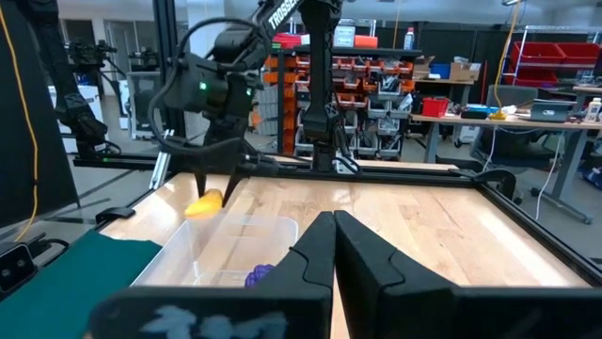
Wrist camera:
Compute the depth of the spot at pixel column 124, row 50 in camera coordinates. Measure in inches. approx. 175.1 inches
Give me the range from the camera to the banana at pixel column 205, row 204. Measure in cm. approx. 47.7 centimetres
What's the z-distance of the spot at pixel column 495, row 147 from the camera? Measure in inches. approx. 99.8 inches
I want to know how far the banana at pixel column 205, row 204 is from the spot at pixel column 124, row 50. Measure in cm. approx. 501.6 centimetres
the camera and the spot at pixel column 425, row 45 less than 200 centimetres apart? no
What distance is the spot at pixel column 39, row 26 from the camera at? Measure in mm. approx. 638 millimetres
